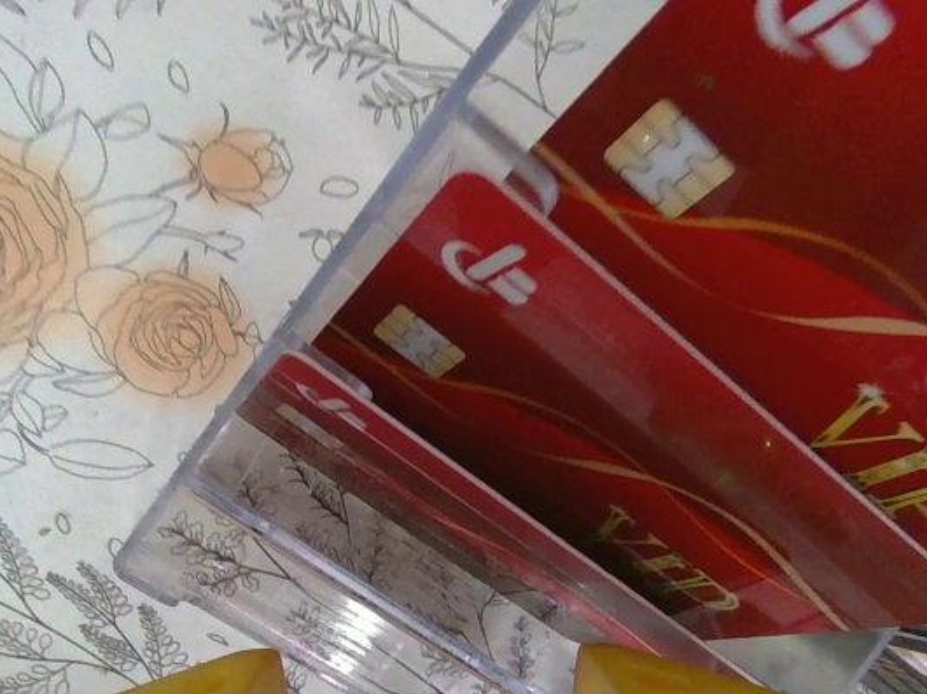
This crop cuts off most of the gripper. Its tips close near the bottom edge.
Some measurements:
Query: What lateral correction lines the TCP up with the red credit card at (490,336)? [meters] Use a full sentence.
Result: In the left-right direction, the red credit card at (490,336) is displaced from the claw by 0.007 m to the right.
Query: Looking down the gripper's axis, how far ahead of the tips is the red credit card at (490,336)? [meters] Use a full sentence.
Result: The approach-axis offset between the TCP and the red credit card at (490,336) is 0.008 m.
Query: According to the camera on the gripper, do we move up or down to point at the red credit card at (490,336)? Use a full sentence.
Result: Pointing the TCP at the red credit card at (490,336) means moving it in the image up.
